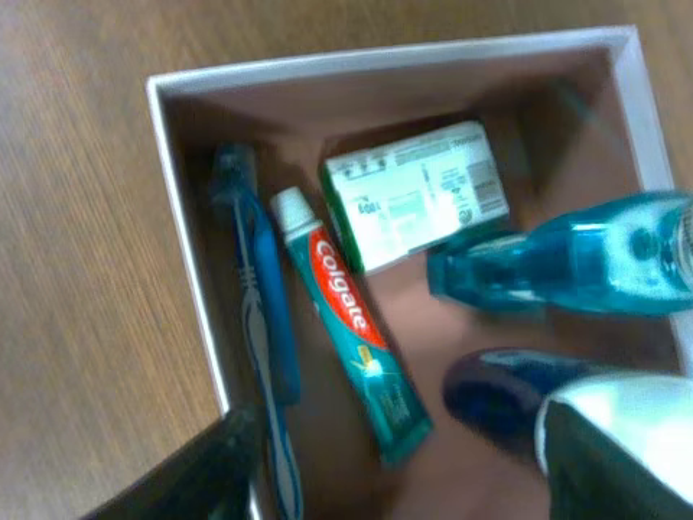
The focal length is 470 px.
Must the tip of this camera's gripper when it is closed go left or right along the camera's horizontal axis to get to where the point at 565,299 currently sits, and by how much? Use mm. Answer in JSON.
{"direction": "right", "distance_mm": 64}

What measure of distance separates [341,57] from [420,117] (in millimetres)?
104

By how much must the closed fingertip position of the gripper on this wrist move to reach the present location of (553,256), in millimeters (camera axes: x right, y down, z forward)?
(59, -36, 52)

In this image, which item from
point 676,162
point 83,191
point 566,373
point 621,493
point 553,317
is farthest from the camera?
point 676,162

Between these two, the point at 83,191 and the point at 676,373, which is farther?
the point at 83,191

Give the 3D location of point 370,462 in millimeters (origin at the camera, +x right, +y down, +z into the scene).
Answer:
(13, 106, 246)

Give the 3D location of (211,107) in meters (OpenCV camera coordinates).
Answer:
(-0.047, -0.054, 0.170)

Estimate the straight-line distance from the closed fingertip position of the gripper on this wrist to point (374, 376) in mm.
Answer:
140

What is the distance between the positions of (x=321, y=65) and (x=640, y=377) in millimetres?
157

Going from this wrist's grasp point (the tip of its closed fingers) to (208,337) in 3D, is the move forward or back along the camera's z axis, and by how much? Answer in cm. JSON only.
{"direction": "forward", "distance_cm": 5.4}

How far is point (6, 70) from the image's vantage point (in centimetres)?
22.5

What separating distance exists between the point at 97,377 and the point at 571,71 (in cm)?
26.4

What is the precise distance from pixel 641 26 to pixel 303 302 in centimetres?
29.5

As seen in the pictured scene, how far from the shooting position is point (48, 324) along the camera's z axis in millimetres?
222

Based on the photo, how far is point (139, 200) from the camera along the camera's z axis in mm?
233

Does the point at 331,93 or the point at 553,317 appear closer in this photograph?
the point at 331,93

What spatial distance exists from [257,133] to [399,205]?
0.243 ft

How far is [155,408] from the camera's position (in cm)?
22.8

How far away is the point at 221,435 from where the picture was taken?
0.075m

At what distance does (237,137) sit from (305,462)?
6.40 inches

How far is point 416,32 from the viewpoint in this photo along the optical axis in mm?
268

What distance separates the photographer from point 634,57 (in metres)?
0.187

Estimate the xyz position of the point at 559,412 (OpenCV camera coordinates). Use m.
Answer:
(0.037, 0.026, 0.077)

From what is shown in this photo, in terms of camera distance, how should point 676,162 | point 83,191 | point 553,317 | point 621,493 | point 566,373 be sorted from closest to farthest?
point 621,493
point 566,373
point 83,191
point 553,317
point 676,162

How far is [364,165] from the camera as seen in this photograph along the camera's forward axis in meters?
0.224

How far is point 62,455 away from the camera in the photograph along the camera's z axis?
0.720 feet
